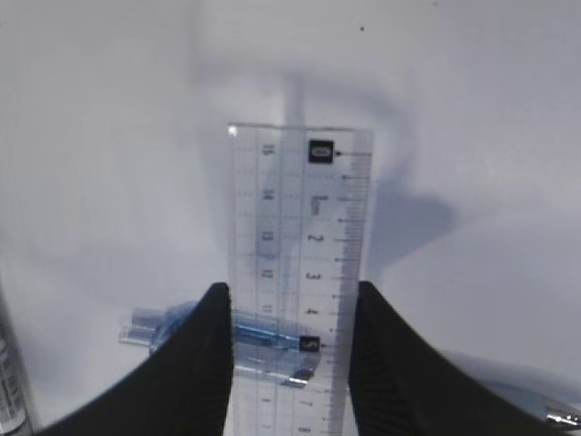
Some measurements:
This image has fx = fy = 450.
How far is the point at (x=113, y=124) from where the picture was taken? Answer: Looks like 0.133 m.
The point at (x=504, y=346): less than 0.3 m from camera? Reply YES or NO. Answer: YES.
